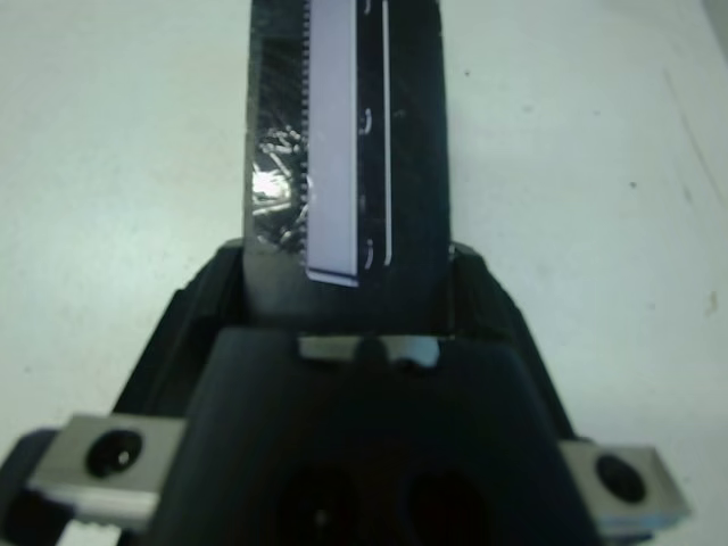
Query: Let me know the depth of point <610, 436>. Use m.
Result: Roughly 0.127 m.
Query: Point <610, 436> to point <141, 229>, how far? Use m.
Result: Looks like 0.191 m.
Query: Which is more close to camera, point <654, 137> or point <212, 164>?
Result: Point <212, 164>.
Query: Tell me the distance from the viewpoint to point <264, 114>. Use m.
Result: 0.099 m from the camera.
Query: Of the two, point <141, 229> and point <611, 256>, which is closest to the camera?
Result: Point <141, 229>, it seems.
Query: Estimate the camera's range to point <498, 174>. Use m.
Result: 0.148 m.
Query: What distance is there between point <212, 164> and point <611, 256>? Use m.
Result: 0.171 m
